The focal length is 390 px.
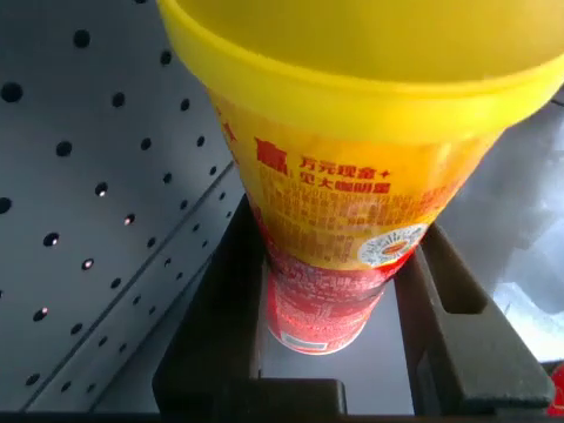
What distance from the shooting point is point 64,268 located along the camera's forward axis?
14.2 centimetres

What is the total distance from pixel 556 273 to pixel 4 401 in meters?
0.292

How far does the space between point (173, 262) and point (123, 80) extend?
108 millimetres

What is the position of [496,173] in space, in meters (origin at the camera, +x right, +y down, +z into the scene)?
(0.154, -0.028, 0.267)

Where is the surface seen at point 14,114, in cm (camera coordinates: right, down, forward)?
(-6.9, -2.5, 10.1)

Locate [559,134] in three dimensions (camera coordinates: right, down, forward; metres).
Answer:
(0.213, -0.059, 0.283)

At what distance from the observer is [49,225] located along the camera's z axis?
12.7 centimetres

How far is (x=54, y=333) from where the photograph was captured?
155mm

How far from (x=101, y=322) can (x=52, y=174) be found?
3.38 inches

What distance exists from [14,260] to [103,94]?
0.060 meters

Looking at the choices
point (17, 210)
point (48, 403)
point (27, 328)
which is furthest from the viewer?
point (48, 403)

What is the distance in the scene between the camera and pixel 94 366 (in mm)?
190

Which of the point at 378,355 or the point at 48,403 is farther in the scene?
the point at 378,355

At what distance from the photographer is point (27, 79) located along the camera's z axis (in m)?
0.099

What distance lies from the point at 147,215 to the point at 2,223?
0.196 ft

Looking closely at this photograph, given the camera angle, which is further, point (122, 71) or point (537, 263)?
point (537, 263)

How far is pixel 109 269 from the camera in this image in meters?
0.165

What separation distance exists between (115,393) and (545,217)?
0.939 ft

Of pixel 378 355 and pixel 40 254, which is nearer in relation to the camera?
pixel 40 254

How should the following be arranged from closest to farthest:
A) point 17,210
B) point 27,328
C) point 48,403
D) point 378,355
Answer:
point 17,210, point 27,328, point 48,403, point 378,355

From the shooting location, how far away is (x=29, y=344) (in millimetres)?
146

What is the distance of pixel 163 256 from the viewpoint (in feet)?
0.641

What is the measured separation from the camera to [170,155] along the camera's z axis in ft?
0.533
